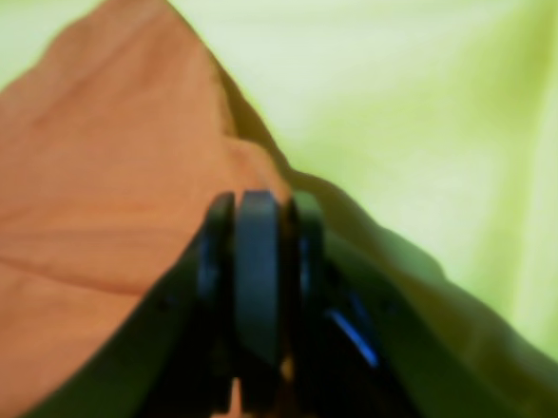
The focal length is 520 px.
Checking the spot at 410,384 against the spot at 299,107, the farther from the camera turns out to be the spot at 299,107.
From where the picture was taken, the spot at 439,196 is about 145 millimeters away.
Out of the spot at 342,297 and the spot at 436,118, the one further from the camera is the spot at 436,118.
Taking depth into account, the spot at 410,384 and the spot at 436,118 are 101 millimeters apart.
